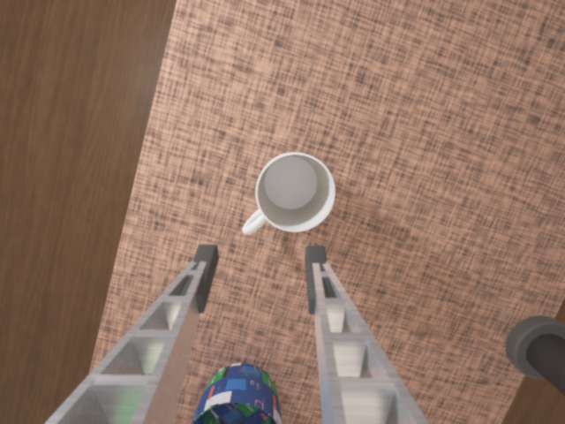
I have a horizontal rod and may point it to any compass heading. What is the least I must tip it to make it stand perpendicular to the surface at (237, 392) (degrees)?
2
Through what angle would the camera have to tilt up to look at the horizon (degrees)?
79
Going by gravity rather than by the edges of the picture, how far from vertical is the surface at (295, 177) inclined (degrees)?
90
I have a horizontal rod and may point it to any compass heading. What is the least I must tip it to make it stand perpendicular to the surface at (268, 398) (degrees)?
4
